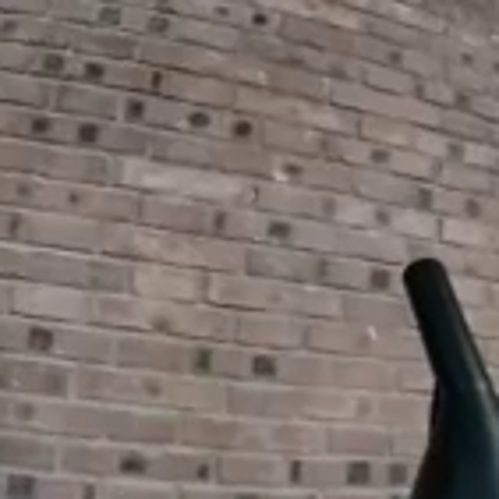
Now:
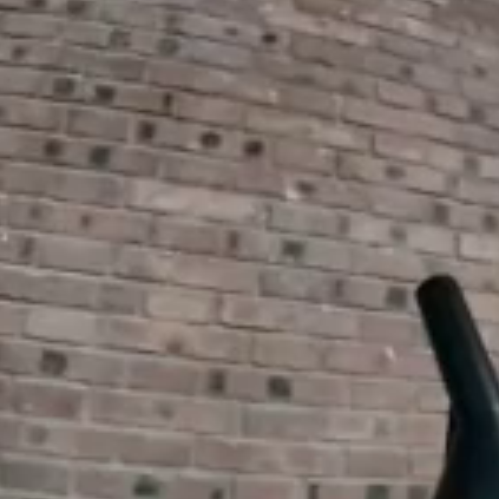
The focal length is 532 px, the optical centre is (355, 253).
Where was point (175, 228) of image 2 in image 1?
[162, 207]
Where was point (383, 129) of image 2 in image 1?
[370, 113]
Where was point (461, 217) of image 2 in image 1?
[445, 202]
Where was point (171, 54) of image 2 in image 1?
[161, 33]
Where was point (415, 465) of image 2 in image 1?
[396, 443]
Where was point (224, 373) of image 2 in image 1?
[210, 351]
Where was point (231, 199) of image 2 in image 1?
[219, 179]
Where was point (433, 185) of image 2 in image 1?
[418, 170]
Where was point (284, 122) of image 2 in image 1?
[273, 103]
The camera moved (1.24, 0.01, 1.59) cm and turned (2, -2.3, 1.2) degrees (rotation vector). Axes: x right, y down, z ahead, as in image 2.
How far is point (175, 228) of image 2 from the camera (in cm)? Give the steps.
Match in image 1: (162, 207)
Lens distortion: too large to triangulate
Depth by eye ≈ 86.6 cm
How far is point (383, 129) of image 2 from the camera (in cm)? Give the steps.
Match in image 1: (370, 113)
Lens distortion: small
Corrected for the turn = (370, 113) rotated by (-2, 2.3, -1.2) degrees = (388, 132)
Shift in x = 388 − 383 = 5 px, too small to triangulate
Depth by eye ≈ 102.7 cm
